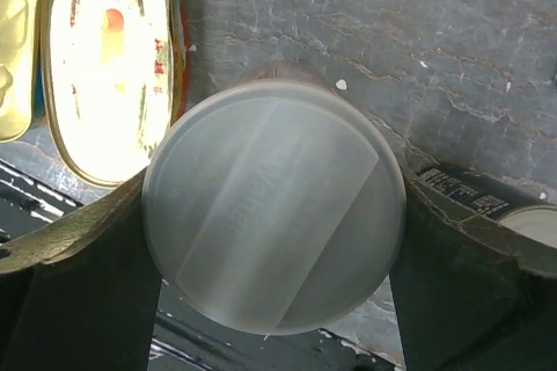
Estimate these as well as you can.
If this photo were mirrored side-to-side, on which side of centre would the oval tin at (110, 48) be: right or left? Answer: right
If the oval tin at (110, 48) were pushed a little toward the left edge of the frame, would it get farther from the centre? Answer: yes
